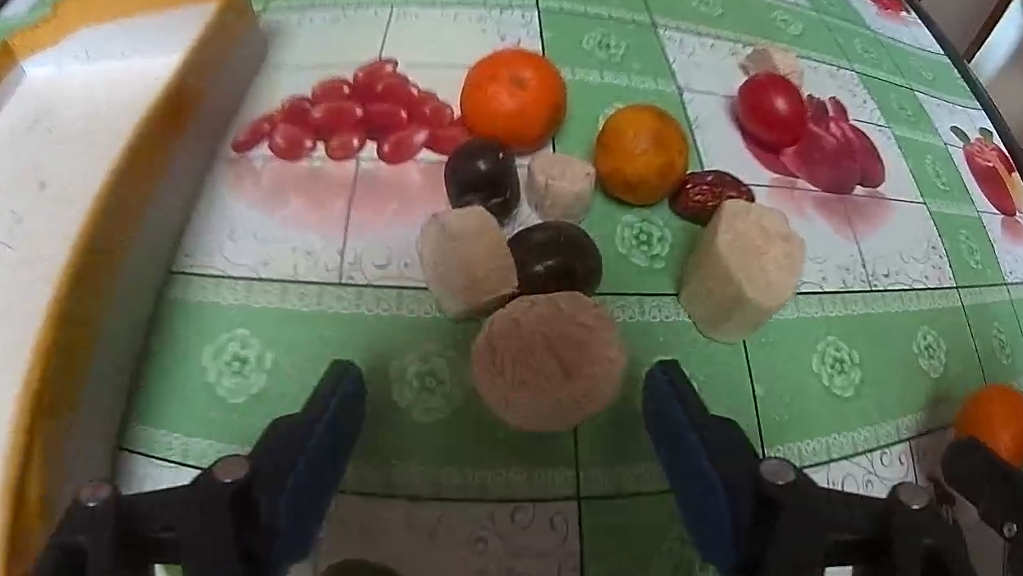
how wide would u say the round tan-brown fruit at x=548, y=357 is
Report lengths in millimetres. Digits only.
34
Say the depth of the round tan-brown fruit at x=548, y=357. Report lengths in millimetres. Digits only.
109
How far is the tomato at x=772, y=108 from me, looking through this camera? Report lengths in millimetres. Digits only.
171
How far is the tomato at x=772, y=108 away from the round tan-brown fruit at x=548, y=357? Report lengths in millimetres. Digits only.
136
